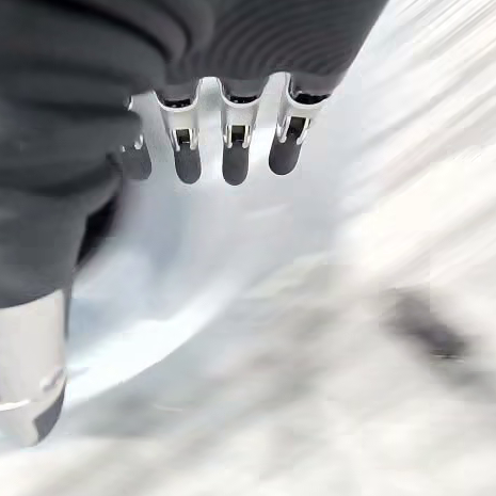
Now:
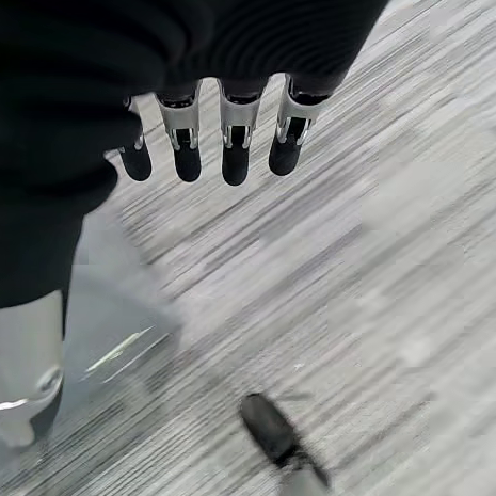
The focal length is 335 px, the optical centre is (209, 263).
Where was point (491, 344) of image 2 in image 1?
out of view
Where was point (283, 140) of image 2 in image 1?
on the gripper
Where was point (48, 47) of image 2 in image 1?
on the gripper
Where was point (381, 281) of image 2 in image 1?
out of view
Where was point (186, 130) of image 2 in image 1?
on the gripper
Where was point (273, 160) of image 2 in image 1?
on the gripper
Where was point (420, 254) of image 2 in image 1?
out of view
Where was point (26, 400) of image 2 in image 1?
on the gripper
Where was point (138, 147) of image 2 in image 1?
on the gripper
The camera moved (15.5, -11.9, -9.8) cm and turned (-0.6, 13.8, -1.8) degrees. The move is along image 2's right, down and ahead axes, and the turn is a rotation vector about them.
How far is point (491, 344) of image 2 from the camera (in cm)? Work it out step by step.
Same point in image 1: out of view, so can't triangulate
Depth by eye ~ 56.1 cm
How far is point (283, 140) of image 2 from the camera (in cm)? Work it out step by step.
Same point in image 1: it moves with the camera, so can't triangulate
Depth by eye ~ 14.4 cm
